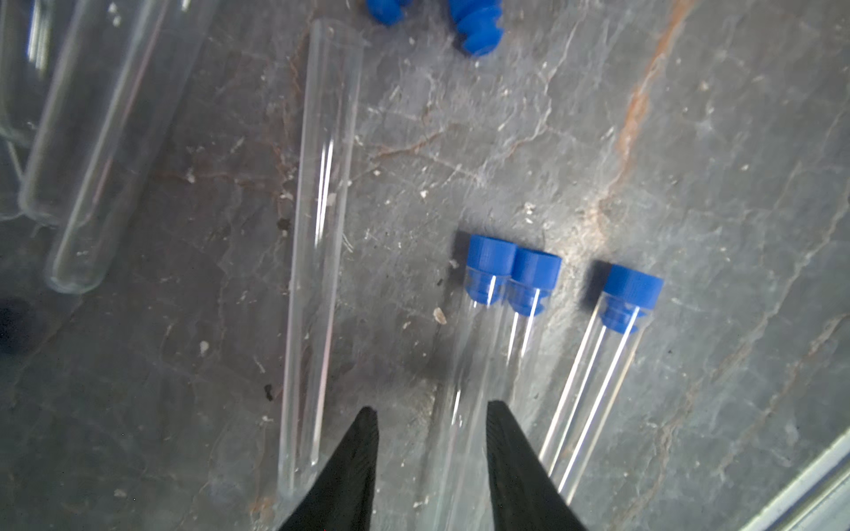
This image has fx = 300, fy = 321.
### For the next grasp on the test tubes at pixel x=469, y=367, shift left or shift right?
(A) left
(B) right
(B)

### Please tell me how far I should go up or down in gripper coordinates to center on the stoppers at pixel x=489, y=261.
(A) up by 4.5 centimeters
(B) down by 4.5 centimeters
(A)

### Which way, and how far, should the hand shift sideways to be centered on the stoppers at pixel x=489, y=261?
right by 1.9 centimeters

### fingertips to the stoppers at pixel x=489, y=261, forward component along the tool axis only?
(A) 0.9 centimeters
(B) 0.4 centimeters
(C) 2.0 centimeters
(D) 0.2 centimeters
(C)

